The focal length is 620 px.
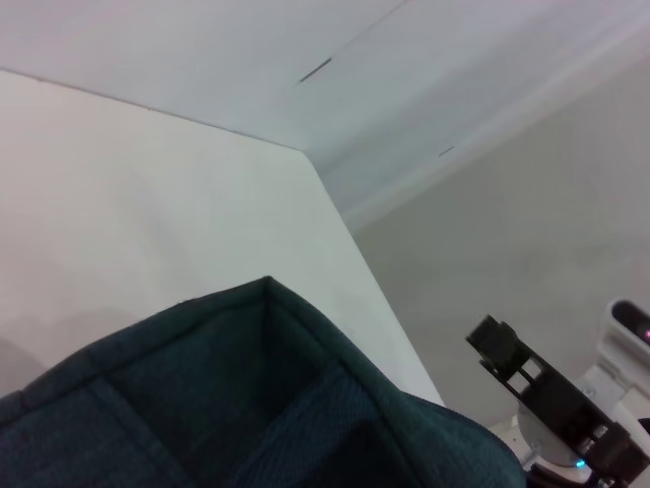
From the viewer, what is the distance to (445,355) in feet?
5.244

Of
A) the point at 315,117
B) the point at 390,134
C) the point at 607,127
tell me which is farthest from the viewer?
the point at 607,127

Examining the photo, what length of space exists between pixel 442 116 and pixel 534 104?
313 millimetres

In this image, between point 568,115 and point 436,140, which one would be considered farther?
point 568,115

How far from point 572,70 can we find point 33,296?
1067 millimetres

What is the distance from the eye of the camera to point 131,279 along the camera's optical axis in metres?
0.455

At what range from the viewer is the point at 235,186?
0.671 m

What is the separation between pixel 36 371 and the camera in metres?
0.349

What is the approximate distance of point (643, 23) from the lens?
1.074m

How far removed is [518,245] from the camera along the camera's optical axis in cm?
148.9

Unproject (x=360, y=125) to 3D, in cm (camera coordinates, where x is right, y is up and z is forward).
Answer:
(6.2, 18.0, 91.8)

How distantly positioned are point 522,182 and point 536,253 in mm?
174

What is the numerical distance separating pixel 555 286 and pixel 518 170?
0.291m

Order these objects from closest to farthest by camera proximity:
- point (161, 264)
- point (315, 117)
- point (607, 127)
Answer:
1. point (161, 264)
2. point (315, 117)
3. point (607, 127)

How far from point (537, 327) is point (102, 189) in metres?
1.275

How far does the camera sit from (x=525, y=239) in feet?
4.863

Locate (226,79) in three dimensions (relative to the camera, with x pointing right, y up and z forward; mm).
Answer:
(-90, 165, 613)

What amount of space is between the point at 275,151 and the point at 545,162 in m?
0.843

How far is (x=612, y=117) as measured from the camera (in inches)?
54.02

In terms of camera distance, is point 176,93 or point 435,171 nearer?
point 176,93

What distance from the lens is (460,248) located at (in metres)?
1.531

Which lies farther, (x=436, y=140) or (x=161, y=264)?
(x=436, y=140)

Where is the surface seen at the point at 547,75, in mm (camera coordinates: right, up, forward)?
(410, 306, 1115)
